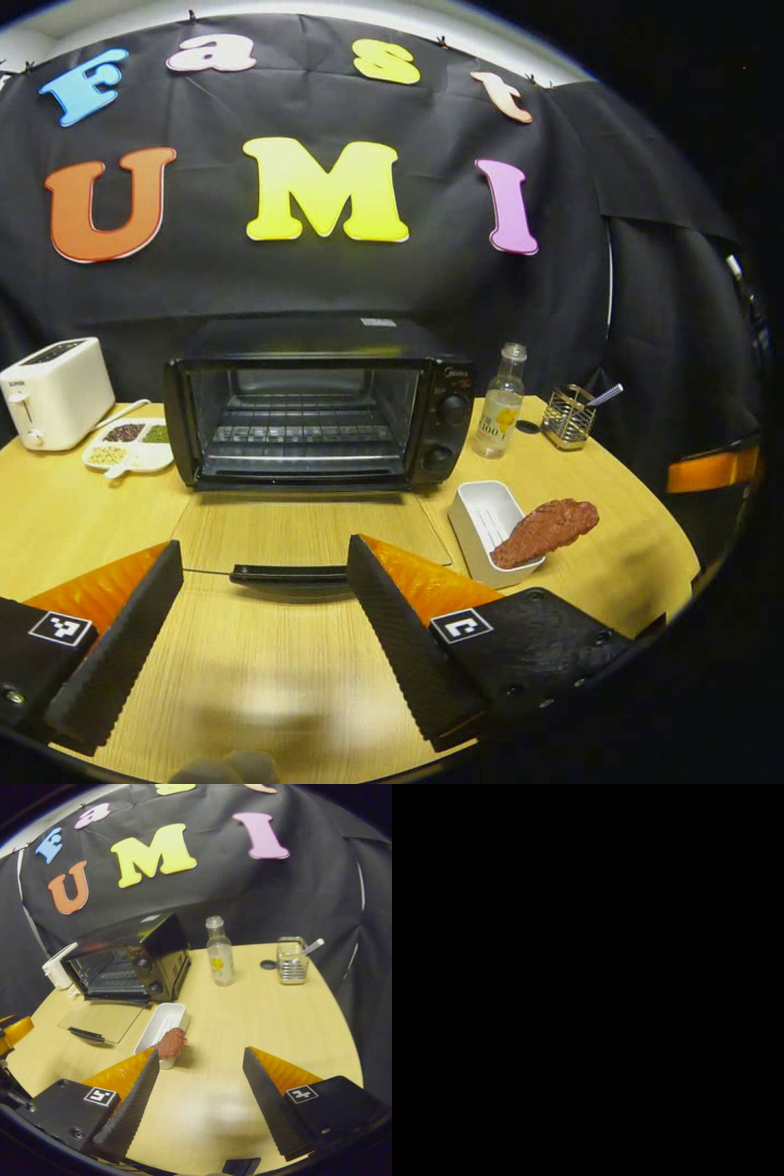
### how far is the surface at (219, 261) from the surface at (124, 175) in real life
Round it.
31cm or so.

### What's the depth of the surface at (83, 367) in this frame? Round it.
Depth: 38cm.

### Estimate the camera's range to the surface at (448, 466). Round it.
It's roughly 40cm from the lens.

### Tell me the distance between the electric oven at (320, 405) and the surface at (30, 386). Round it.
The distance is about 43cm.

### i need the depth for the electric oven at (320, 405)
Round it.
It's roughly 52cm from the lens.

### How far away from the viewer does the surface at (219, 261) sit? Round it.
Maybe 55cm.

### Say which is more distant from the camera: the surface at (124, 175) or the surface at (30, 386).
The farther one is the surface at (124, 175).

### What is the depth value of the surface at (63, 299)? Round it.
Close to 43cm.

